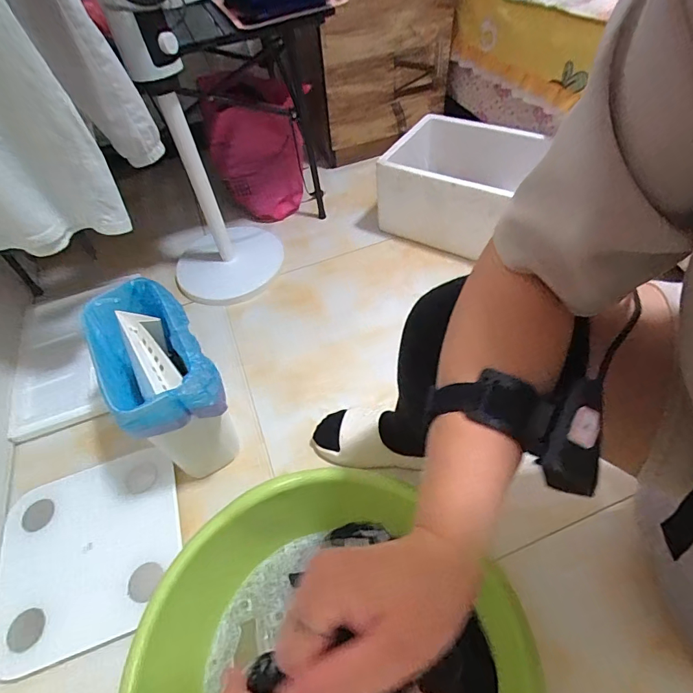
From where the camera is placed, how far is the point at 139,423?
0.596m

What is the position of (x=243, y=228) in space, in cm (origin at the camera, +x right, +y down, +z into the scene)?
(-27.8, -31.9, 115.8)

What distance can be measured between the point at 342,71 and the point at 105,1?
2.097 ft

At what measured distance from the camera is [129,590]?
2.181 ft

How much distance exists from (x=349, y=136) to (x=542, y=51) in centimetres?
54.9

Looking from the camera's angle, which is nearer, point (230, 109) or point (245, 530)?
point (245, 530)

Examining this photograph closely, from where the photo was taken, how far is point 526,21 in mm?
1072

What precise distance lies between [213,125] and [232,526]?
3.040 ft

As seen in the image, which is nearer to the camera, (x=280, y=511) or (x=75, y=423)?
(x=280, y=511)

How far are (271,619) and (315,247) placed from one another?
0.852 m

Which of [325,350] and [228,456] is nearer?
[228,456]

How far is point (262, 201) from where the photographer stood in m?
1.200

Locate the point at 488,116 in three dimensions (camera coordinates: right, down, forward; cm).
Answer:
(41.0, -66.5, 123.7)

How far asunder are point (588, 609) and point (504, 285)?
0.615 meters

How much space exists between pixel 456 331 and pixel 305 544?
51.5 cm

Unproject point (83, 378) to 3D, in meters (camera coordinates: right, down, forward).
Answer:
(-0.560, 0.068, 0.908)

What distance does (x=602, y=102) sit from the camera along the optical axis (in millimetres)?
222

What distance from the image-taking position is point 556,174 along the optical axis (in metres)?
0.254

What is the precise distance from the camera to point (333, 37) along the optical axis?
1.023 m

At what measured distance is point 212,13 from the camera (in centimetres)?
96.8

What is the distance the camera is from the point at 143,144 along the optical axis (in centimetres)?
73.2

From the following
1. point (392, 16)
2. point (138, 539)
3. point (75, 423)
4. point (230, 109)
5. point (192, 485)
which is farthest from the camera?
point (392, 16)

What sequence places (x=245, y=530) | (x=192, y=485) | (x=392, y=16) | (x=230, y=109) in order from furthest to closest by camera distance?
(x=392, y=16) > (x=230, y=109) > (x=192, y=485) > (x=245, y=530)
